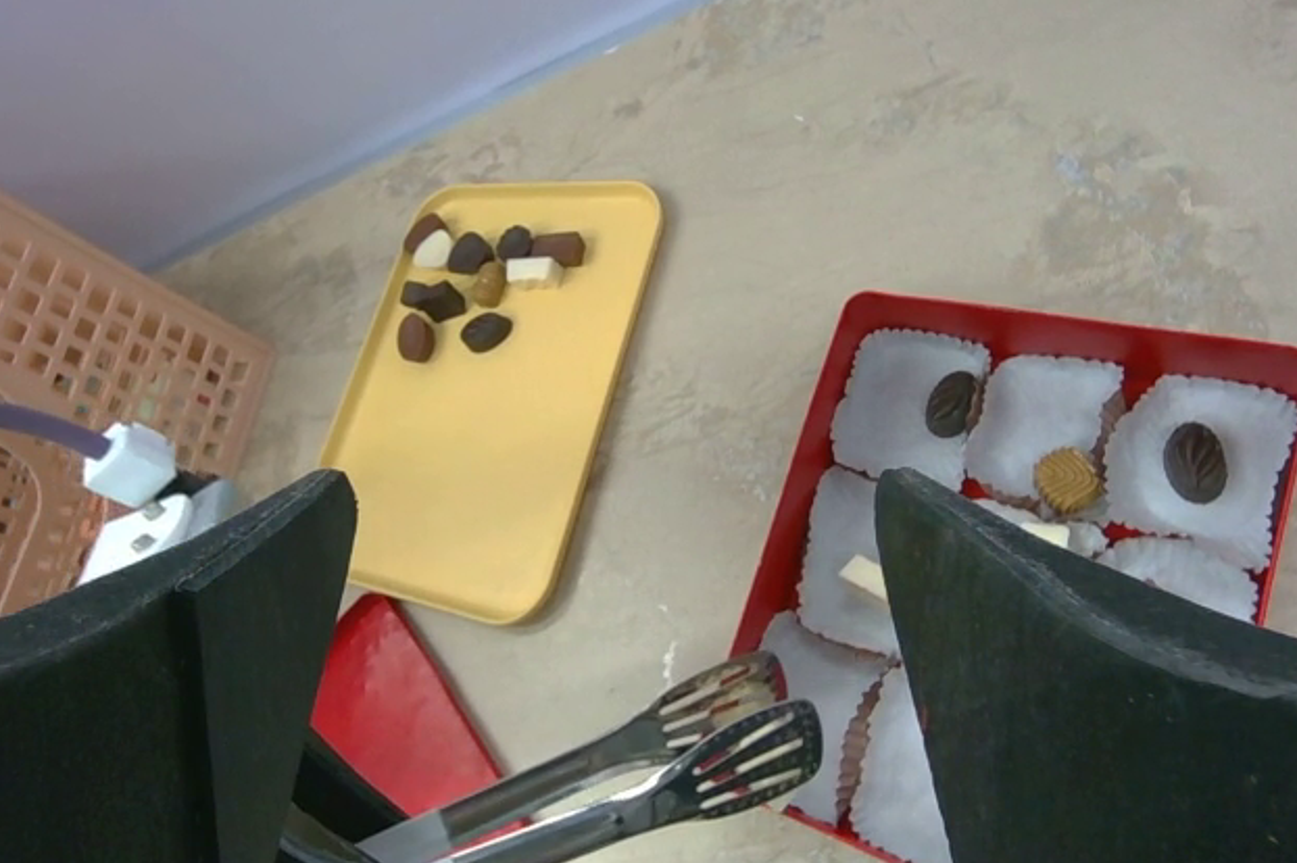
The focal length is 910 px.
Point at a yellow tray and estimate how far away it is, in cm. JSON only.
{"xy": [466, 430], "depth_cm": 61.6}
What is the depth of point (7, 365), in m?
0.56
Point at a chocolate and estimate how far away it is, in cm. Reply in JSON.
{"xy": [1191, 451], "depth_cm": 40.5}
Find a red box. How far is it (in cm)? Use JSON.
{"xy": [1154, 353], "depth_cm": 41.7}
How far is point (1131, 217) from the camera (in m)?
0.47
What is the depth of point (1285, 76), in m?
0.46
